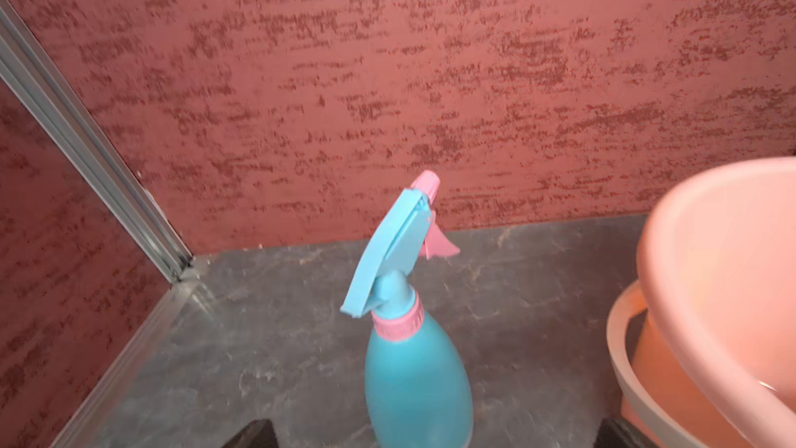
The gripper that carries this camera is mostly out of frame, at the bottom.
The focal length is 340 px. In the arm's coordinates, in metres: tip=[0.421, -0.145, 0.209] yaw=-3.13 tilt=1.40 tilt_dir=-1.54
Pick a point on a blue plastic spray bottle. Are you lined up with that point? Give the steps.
Blue plastic spray bottle: at (416, 387)
Spot straight below the gripper: below the picture
Error right in the picture ≈ -0.022 m
Error up in the picture ≈ 0.072 m
Picture right, in the arm's axes = (cos(yaw), sin(yaw)) = (cos(-3.13), sin(-3.13)) = (-1.000, -0.012)
Picture up, in the arm's axes = (-sin(yaw), cos(yaw)) = (0.012, -1.000)
Move = error right · picture right + error up · picture up = -0.022 · (-1.000, -0.012) + 0.072 · (0.012, -1.000) = (0.023, -0.072) m
Target = tip + move = (0.421, -0.145) + (0.023, -0.072) = (0.444, -0.217) m
Length of the move = √(0.023² + (-0.072)²) = 0.076 m
Lined up (within 0.02 m)? 0.076 ≥ 0.02, so no
